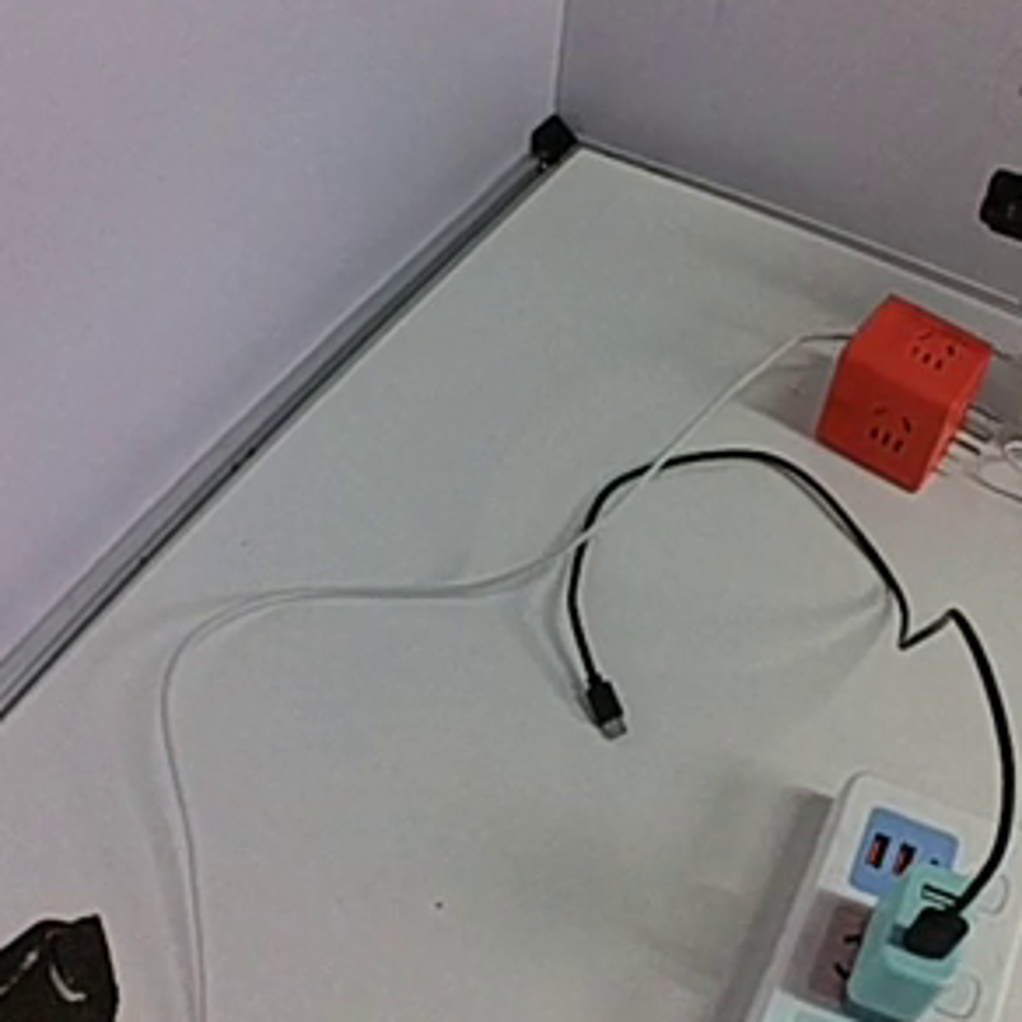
Is the red-orange cube socket near 908,379 small enough across to fit a 3cm opening?
A: Yes B: No
B
Could you figure out which of the teal plug near 890,985 and the red-orange cube socket near 908,379 is farther away?
A: the red-orange cube socket B: the teal plug
A
